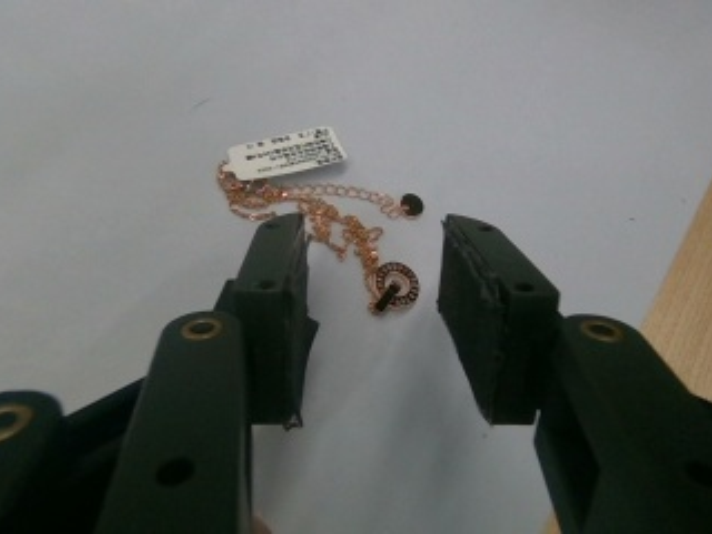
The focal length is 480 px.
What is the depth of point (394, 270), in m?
0.130
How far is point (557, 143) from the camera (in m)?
0.154
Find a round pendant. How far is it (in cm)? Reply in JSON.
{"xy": [397, 285], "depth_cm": 12.8}
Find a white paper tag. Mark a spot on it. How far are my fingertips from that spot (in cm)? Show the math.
Where the fingertips would meet: at (363, 246), depth ≈ 10.8 cm
White paper tag: at (285, 150), depth ≈ 13.6 cm
Forward = object depth - fingertip depth = 13.6 - 10.8 = 2.8 cm
Right of the fingertips ≈ -2.1 cm
Down from the fingertips ≈ -2.8 cm
Distance = sqrt(forward^2 + right^2 + down^2) = sqrt(2.8^2 + (-2.1)^2 + (-2.8)^2) = 4.5 cm
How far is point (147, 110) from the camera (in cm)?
13.5
